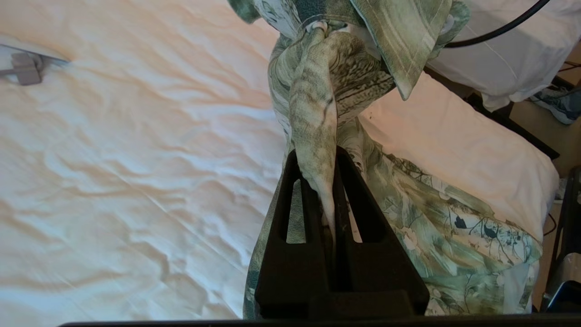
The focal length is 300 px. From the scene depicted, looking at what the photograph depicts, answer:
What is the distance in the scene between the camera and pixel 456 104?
59.5 cm

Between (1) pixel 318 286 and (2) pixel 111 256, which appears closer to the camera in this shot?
(1) pixel 318 286

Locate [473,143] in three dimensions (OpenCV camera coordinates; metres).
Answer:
(0.346, -0.045, 0.559)

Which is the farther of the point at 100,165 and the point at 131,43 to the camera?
the point at 131,43

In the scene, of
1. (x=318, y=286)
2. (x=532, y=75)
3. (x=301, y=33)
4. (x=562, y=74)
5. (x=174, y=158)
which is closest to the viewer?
(x=318, y=286)

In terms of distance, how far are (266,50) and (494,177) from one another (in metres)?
0.482

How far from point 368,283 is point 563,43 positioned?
3.963ft

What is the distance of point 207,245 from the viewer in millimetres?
409

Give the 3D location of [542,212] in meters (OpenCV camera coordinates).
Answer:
(0.464, 0.085, 0.545)

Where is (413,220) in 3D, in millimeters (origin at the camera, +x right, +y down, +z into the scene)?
(179, 78, 433)

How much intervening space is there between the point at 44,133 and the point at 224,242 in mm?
319

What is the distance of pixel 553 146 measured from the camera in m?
1.450

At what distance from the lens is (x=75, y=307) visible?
35.9 centimetres

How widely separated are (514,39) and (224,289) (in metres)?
1.097

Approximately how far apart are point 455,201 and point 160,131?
0.477 metres

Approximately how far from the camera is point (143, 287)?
378mm

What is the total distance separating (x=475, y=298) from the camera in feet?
1.360

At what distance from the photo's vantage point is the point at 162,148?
1.494 feet

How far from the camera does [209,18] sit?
0.581 meters

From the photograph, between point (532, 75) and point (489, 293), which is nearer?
point (489, 293)

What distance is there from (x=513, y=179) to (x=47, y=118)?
0.794 metres

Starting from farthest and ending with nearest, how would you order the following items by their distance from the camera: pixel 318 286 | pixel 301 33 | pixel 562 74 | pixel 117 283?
pixel 562 74
pixel 117 283
pixel 301 33
pixel 318 286

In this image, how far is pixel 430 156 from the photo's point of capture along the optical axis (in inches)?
20.67
